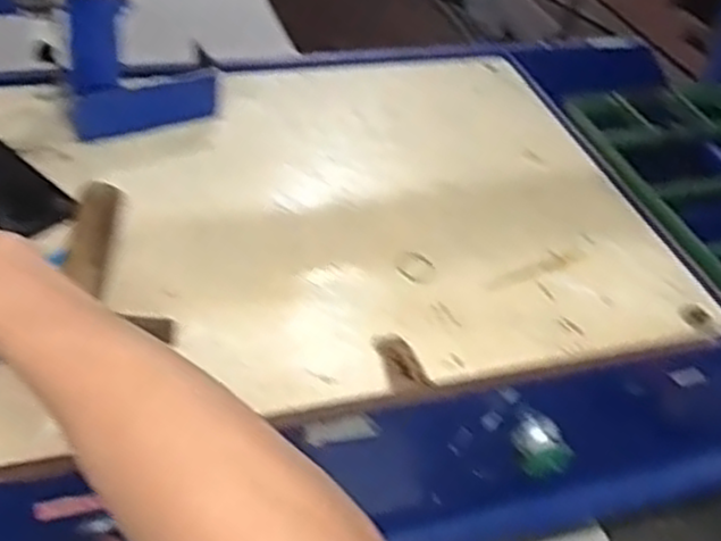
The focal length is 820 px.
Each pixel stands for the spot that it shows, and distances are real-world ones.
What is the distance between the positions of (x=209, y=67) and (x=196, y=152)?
92 millimetres

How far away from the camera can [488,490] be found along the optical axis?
0.683m

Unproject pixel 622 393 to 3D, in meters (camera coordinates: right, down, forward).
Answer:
(0.205, 0.096, 0.652)

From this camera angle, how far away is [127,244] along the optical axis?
62.7 centimetres

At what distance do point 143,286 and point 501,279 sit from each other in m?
0.285

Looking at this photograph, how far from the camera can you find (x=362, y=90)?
82.0 centimetres

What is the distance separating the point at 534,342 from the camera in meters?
0.622

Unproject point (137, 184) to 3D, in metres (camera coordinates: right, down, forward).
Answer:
(-0.191, -0.073, 0.694)

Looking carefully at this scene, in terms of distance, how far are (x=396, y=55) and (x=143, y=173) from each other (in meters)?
0.338

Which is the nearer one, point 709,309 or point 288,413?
point 288,413

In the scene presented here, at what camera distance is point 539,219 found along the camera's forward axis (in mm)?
729

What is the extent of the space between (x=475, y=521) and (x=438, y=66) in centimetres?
47.1

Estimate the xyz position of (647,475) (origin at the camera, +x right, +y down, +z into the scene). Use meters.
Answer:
(0.262, 0.188, 0.764)

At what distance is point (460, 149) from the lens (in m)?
0.787

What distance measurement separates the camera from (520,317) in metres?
0.643

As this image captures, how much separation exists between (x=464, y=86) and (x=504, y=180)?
0.151 m

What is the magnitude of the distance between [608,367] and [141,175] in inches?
16.29

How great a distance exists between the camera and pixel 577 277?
0.680 metres

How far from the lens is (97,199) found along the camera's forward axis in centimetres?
63.9
